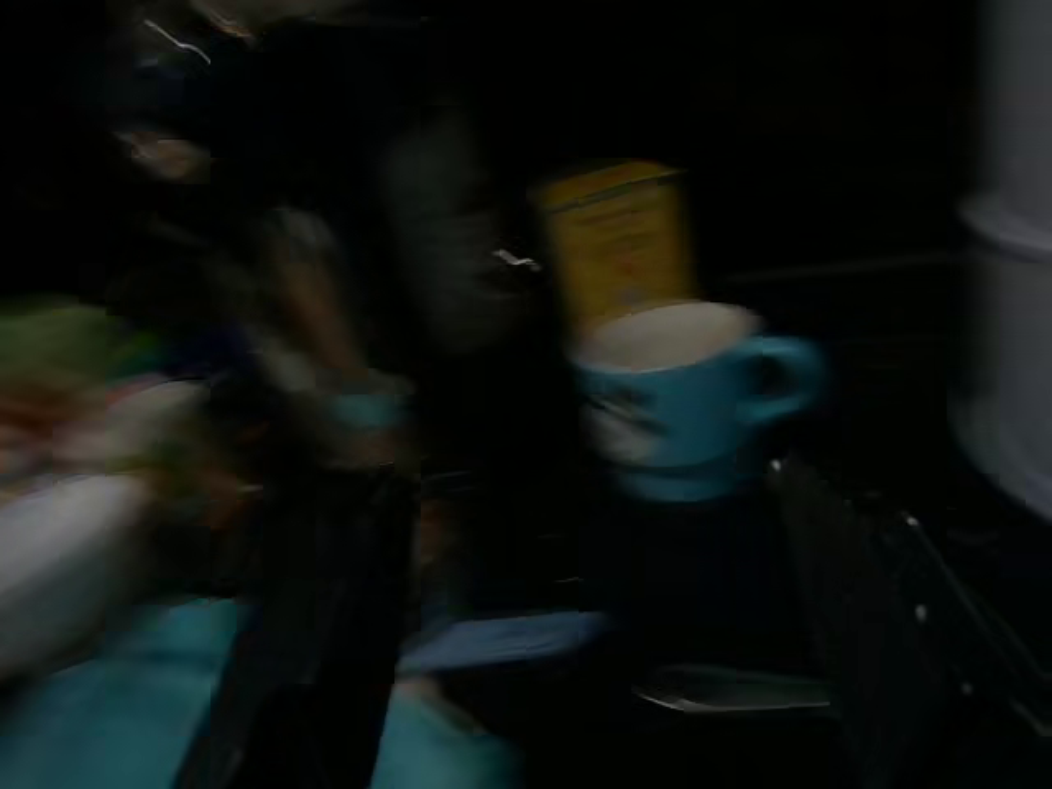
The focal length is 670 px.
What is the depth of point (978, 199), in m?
0.276
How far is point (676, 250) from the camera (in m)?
0.367
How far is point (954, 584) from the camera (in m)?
0.072
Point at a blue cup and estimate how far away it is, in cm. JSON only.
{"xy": [678, 410], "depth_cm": 31.3}
